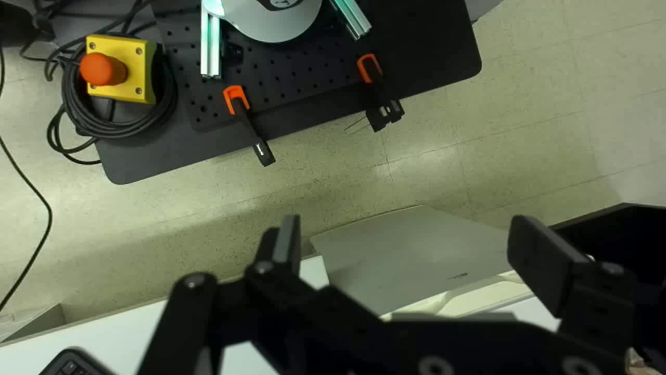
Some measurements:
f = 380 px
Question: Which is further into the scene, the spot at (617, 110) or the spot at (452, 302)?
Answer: the spot at (617, 110)

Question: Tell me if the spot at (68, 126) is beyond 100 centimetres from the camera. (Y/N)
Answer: Y

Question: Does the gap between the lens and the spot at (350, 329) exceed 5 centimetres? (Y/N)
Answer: Y

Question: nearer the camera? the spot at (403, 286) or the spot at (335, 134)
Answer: the spot at (403, 286)

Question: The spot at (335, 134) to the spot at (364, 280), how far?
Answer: 75.4 centimetres

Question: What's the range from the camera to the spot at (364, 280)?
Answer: 87.1 centimetres

